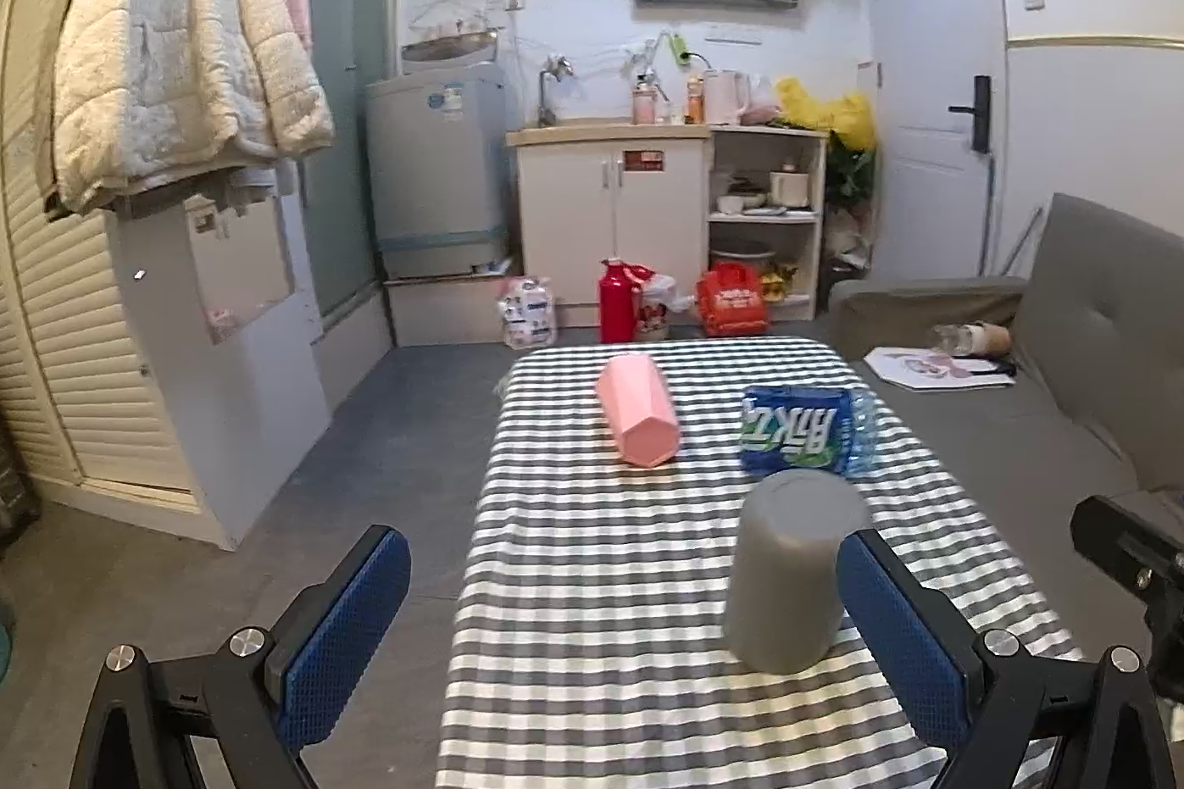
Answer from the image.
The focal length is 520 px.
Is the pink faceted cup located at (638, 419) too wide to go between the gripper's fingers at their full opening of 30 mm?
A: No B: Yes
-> B
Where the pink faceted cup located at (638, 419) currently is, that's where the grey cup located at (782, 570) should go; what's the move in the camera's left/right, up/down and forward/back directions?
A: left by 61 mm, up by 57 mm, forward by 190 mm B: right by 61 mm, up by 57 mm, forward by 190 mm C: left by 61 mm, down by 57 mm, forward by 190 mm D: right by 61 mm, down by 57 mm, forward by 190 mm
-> A
